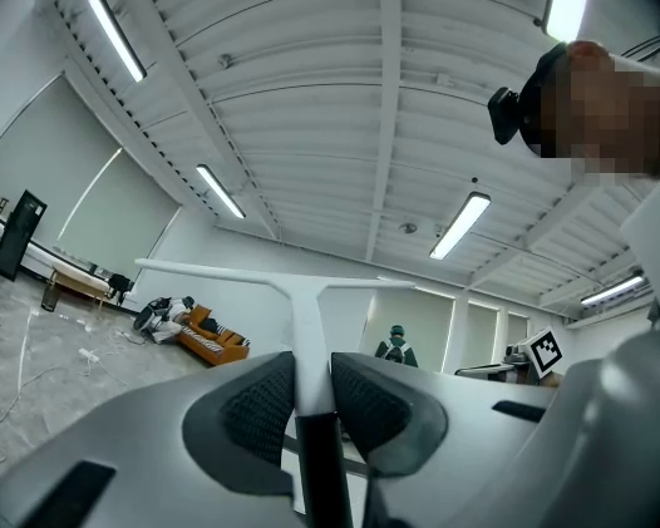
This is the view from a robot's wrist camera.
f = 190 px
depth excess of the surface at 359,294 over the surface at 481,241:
133 cm
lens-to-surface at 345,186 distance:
237 cm
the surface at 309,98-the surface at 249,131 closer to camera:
the surface at 309,98
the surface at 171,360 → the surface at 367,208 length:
368 cm
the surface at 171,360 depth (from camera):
220 cm
